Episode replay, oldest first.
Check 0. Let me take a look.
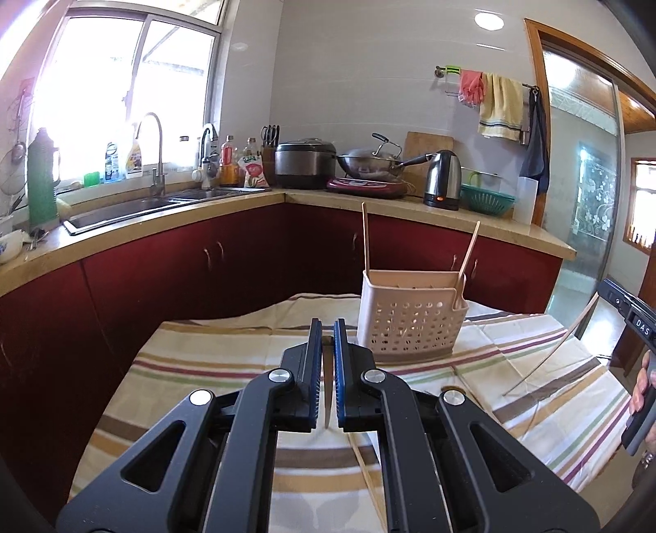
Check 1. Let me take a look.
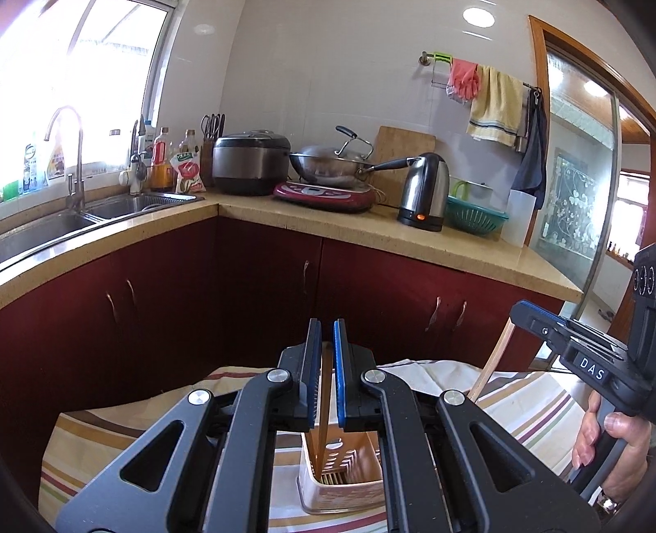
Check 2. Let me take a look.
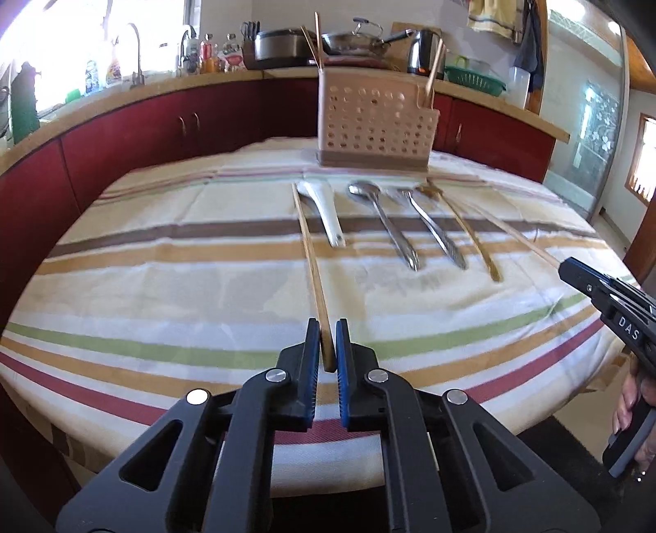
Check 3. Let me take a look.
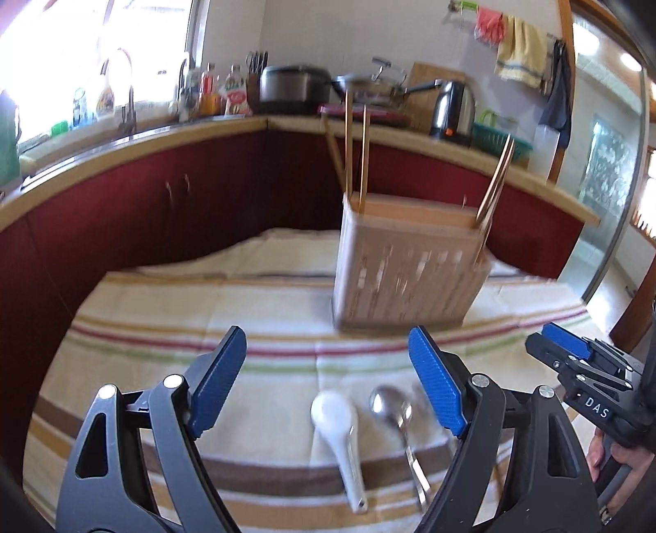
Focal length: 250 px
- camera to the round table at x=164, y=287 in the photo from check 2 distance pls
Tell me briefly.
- 16.5 centimeters or so.
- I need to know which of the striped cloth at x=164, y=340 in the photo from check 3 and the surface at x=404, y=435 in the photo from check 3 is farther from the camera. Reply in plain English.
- Probably the striped cloth at x=164, y=340 in the photo from check 3.
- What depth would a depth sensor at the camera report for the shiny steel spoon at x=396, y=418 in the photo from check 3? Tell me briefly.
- Maybe 20.4 centimeters.
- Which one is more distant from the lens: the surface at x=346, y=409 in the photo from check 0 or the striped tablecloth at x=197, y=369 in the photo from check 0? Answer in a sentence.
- The striped tablecloth at x=197, y=369 in the photo from check 0 is farther.
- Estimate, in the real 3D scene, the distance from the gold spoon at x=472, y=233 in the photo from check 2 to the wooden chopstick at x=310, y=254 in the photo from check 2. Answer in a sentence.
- It's about 17.4 centimeters.
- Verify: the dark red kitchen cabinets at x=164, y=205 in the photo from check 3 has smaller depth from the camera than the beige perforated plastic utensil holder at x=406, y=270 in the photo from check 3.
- No.
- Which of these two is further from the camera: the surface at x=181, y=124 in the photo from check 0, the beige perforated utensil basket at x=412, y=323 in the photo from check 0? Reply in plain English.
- The surface at x=181, y=124 in the photo from check 0, by depth.
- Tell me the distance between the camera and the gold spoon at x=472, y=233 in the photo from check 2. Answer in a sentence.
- That's 23.8 centimeters.
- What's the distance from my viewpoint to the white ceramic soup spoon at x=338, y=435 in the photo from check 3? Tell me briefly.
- Approximately 17.7 centimeters.
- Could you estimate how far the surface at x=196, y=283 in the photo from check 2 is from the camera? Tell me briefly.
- Estimated at 17.0 centimeters.
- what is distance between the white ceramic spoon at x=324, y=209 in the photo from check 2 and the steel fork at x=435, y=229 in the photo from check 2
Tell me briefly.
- Around 11.1 centimeters.
